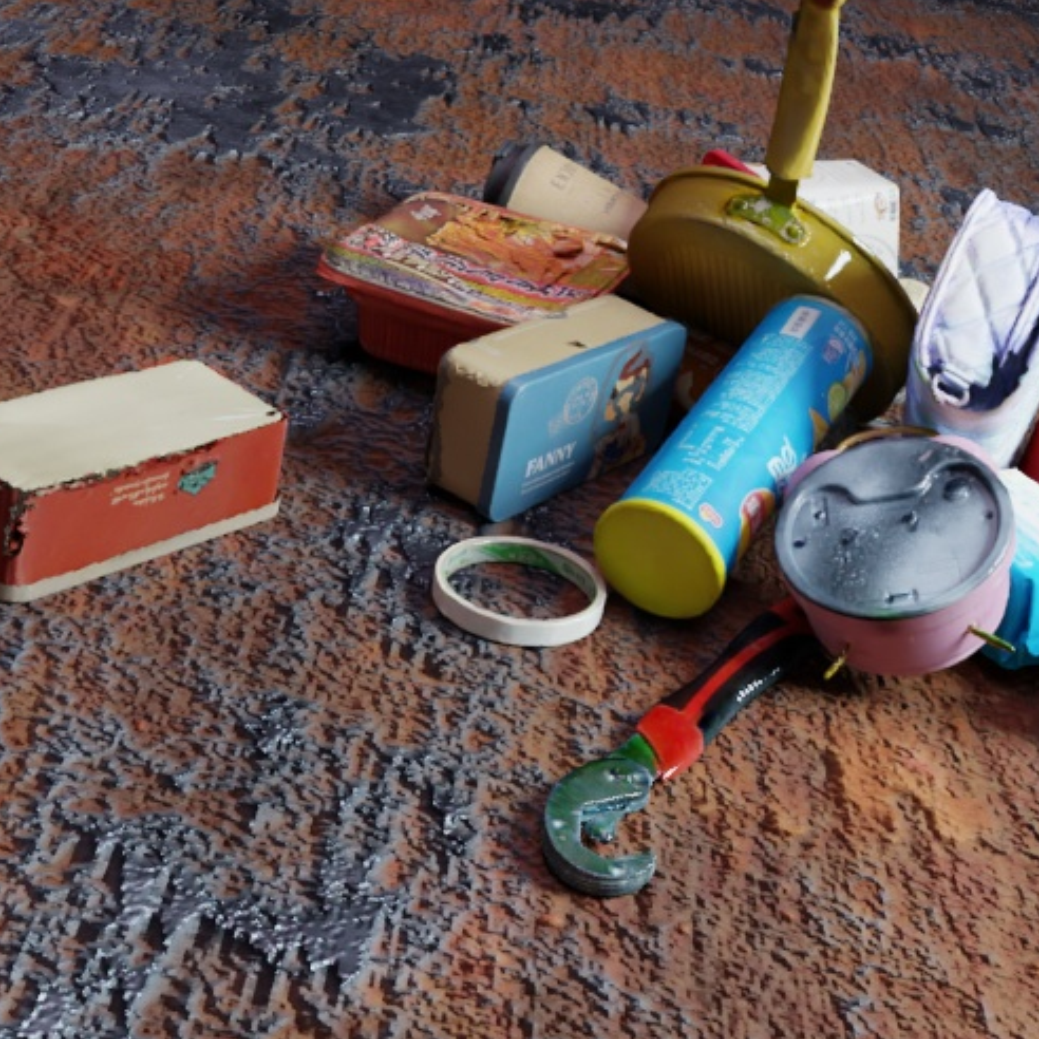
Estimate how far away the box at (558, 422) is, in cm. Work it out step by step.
Edges: (430, 449), (681, 364)
Actual size across the line of sight ≈ 14.8 cm
Size in pixels = √((681 − 430)² + (449 − 364)²) = 265 px
Focal length ≈ 1940 px
Depth = focal length × actual size / size in pixels = 1940 × 14.8 / 265 = 108.3 cm
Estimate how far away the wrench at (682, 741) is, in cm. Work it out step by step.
Edges: (781, 600), (570, 889)
Actual size across the line of sight ≈ 16.4 cm
Size in pixels = √((781 − 570)² + (889 − 600)²) = 358 px
Depth = focal length × actual size / size in pixels = 1940 × 16.4 / 358 = 88.9 cm
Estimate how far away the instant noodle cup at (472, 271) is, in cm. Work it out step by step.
Edges: (367, 352), (618, 239)
Actual size across the line of sight ≈ 17.4 cm
Size in pixels = √((618 − 367)² + (352 − 239)²) = 275 px
Depth = focal length × actual size / size in pixels = 1940 × 17.4 / 275 = 122.7 cm
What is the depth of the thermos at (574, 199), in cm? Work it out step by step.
Edges: (492, 166), (643, 210)
Actual size across the line of sight ≈ 11.1 cm
Size in pixels = √((643 − 492)² + (210 − 166)²) = 157 px
Depth = focal length × actual size / size in pixels = 1940 × 11.1 / 157 = 137.2 cm
